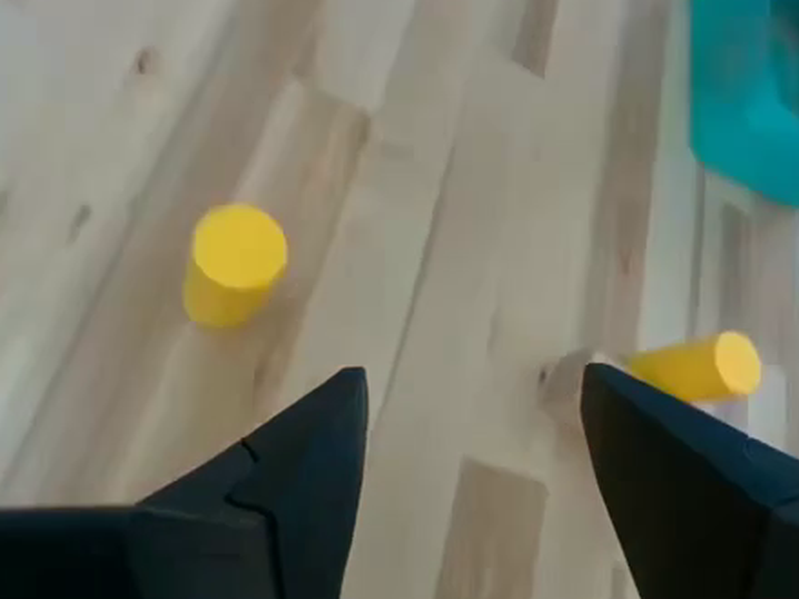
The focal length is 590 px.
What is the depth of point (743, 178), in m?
0.395
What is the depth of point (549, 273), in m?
0.314
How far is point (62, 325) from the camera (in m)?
0.213
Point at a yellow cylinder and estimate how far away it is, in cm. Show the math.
Location: (238, 260)
Opposite edges: (191, 258), (282, 275)
Size in pixels = √((282 - 191)² + (275 - 258)²) = 93 px
True size ≈ 2.8 cm
Depth = focal length · true size / size in pixels = 590 · 2.8 / 93 = 17.8 cm
